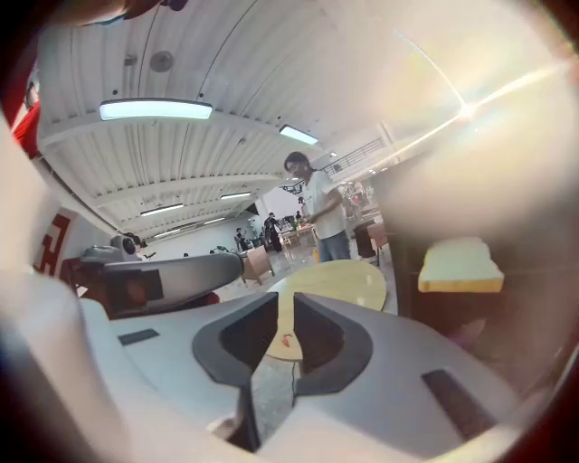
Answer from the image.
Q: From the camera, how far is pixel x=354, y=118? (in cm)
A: 263 cm
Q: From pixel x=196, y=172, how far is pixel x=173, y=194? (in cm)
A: 114 cm
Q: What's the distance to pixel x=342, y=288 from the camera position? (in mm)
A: 483 mm
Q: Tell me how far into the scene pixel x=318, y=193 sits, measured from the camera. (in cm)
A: 105 cm
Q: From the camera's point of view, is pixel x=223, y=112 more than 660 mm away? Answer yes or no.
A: yes
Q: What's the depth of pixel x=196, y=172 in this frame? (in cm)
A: 266 cm
